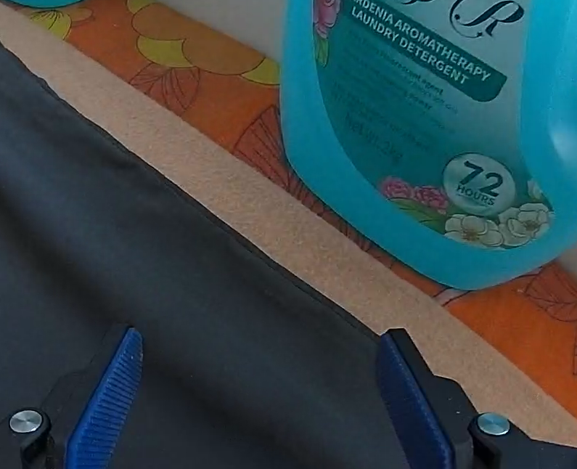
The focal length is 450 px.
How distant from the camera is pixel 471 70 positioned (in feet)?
0.399

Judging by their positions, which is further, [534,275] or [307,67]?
[534,275]

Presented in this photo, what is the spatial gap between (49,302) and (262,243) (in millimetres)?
90

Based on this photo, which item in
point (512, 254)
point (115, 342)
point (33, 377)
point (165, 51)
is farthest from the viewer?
point (165, 51)

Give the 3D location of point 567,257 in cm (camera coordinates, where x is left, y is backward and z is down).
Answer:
(-15.6, -21.5, 1.4)

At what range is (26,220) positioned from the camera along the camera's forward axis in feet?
0.531

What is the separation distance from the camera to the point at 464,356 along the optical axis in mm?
176

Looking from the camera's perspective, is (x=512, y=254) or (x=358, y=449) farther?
(x=512, y=254)

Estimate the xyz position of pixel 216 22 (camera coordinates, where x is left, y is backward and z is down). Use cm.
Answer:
(4.7, -27.6, -14.3)

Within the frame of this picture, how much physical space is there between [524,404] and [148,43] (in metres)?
0.295

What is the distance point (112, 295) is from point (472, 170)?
0.136 metres

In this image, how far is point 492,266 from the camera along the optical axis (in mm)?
174

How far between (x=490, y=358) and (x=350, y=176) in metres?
0.101

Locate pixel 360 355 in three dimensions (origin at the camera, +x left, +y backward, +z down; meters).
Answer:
(-0.027, -0.160, 0.045)

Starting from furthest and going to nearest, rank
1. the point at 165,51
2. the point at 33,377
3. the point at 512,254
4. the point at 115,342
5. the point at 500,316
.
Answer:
the point at 165,51 > the point at 500,316 > the point at 512,254 > the point at 33,377 > the point at 115,342

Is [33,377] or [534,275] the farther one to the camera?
[534,275]

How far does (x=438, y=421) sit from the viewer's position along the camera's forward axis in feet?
0.262

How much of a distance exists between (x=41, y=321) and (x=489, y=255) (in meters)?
0.177

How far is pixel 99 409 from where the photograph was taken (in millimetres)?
80

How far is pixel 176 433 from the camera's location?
5.40 inches

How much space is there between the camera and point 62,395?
0.080m

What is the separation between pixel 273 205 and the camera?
196mm

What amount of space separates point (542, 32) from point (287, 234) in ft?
0.420
